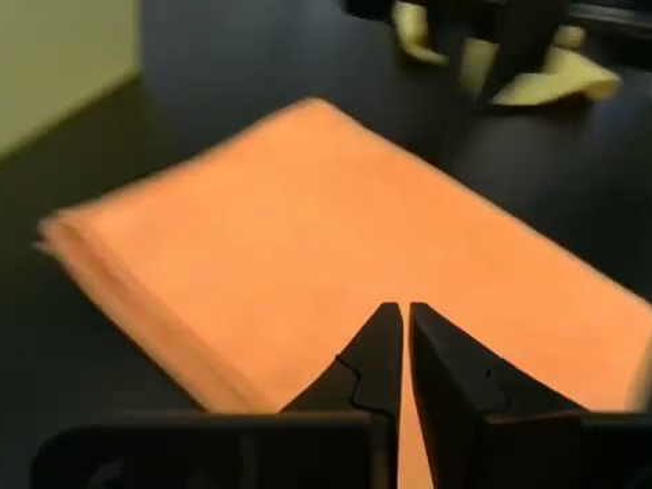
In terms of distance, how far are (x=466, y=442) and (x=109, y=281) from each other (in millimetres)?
155

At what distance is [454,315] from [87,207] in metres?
0.16

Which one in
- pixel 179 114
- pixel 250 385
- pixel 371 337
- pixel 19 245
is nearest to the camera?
pixel 371 337

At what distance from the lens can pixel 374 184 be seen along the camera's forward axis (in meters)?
0.23

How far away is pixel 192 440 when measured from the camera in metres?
0.04

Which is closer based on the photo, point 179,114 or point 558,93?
point 179,114

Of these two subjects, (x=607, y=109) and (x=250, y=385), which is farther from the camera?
(x=607, y=109)

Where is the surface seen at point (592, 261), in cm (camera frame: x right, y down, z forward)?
(14.3, 0.9, 22.2)

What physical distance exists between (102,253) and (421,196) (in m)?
0.15

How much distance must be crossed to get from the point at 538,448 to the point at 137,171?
0.710 feet

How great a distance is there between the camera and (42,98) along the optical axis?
0.714ft

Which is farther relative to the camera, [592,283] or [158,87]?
[158,87]

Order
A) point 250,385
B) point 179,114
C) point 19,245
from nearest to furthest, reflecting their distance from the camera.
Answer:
1. point 250,385
2. point 19,245
3. point 179,114

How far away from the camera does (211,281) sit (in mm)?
174

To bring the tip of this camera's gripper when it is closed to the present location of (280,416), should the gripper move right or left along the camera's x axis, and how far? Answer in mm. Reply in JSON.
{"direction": "left", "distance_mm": 24}

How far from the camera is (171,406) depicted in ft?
0.50

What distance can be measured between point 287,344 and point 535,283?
11.5 centimetres

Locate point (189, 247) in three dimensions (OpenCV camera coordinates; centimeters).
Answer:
(-5.7, 0.1, 19.1)

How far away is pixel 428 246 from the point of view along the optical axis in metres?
0.20

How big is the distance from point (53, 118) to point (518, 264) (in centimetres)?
23.7

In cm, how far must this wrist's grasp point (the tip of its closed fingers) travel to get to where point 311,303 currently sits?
7.0

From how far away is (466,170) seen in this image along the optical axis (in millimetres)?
255

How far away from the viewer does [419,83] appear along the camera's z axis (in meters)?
0.32

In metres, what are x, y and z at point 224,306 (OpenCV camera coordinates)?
(-0.037, 0.023, 0.167)

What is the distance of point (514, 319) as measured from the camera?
0.590 ft

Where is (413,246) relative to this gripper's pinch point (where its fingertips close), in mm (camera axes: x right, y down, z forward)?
(21, -19, 95)

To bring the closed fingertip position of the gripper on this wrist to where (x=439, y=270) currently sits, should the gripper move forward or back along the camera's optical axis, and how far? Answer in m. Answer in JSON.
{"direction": "forward", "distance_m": 0.087}
